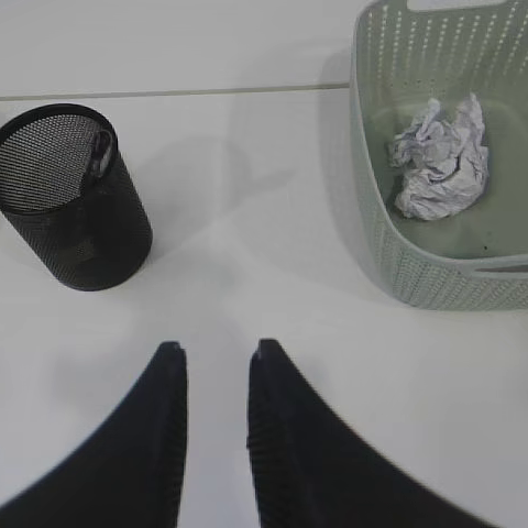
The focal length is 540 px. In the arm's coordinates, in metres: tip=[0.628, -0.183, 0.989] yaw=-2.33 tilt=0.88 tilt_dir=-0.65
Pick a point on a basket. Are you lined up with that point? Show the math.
Basket: at (440, 57)
Going straight down, the gripper lands at: (255, 446)
Offset right in the picture ≈ 0.149 m
Offset up in the picture ≈ 0.263 m
Picture right, in the arm's axes = (cos(yaw), sin(yaw)) = (cos(-2.33), sin(-2.33)) = (-0.688, -0.725)
Picture up, in the arm's axes = (-sin(yaw), cos(yaw)) = (0.725, -0.688)
Move = offset right · picture right + offset up · picture up = 0.149 · (-0.688, -0.725) + 0.263 · (0.725, -0.688) = (0.088, -0.289) m
Target = tip + move = (0.628, -0.183) + (0.088, -0.289) = (0.716, -0.472) m
Length of the move = √(0.088² + (-0.289)²) = 0.302 m
Lined up (within 0.02 m)? 0.302 ≥ 0.02, so no
